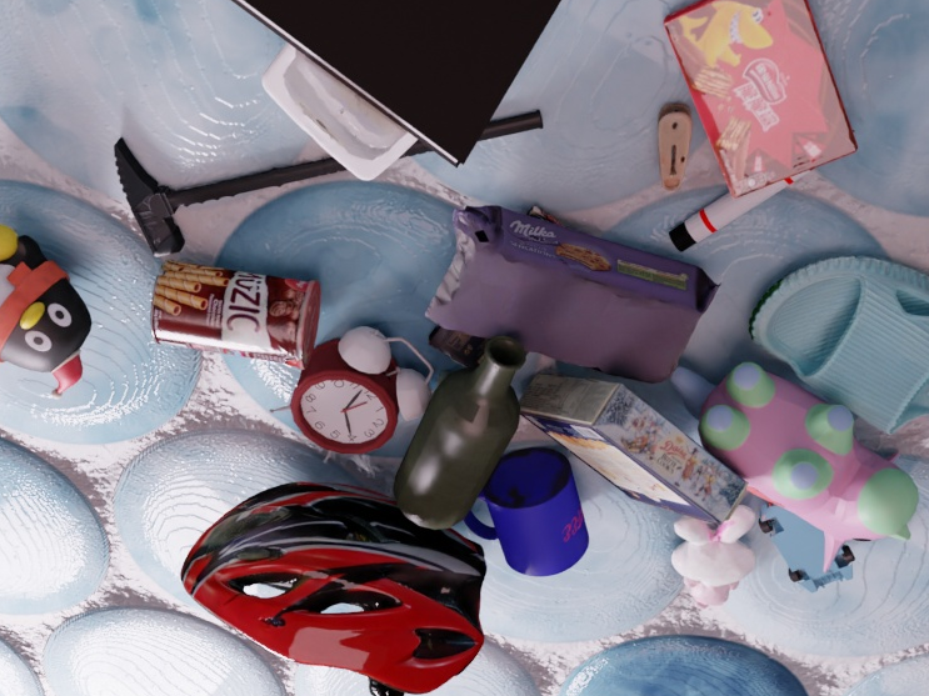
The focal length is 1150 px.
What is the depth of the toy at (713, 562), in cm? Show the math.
Opposite edges: (745, 505), (700, 606)
True size: about 10.2 cm
Size in the image = sqrt((745 - 700)^2 + (606 - 505)^2) = 111 px
Distance = focal length * true size / size in the image = 1150 * 10.2 / 111 = 105.7 cm
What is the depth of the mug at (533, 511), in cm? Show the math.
Opposite edges: (530, 447), (530, 576)
True size: about 11.4 cm
Size in the image = 576 - 447 = 129 px
Distance = focal length * true size / size in the image = 1150 * 11.4 / 129 = 101.6 cm
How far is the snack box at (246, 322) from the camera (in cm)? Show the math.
Opposite edges: (151, 301), (318, 325)
True size: about 13.4 cm
Size in the image = sqrt((318 - 151)^2 + (325 - 301)^2) = 169 px
Distance = focal length * true size / size in the image = 1150 * 13.4 / 169 = 91.2 cm
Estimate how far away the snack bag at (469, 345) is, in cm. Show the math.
Opposite edges: (547, 211), (445, 355)
True size: about 14.0 cm
Size in the image = sqrt((547 - 445)^2 + (355 - 211)^2) = 176 px
Distance = focal length * true size / size in the image = 1150 * 14.0 / 176 = 91.5 cm
